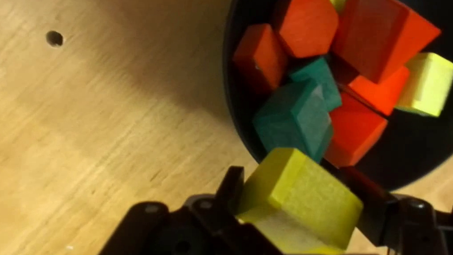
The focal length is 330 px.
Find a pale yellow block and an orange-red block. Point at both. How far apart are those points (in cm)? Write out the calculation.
Pale yellow block: pixel (427, 85), depth ≈ 20.0 cm
Orange-red block: pixel (308, 26), depth ≈ 19.2 cm
Difference across the image ≈ 8.2 cm
Depth difference = 20.0 − 19.2 = 0.8 cm
Total distance = √(difference across the image² + depth difference²) = √(8.2² + 0.8²) = 8.2 cm
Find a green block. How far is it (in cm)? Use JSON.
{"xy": [290, 117], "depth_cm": 17.0}
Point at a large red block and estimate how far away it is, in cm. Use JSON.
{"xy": [365, 37], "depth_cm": 18.1}
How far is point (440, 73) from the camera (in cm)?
20.0
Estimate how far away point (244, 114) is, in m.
0.19
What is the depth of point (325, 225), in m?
0.14
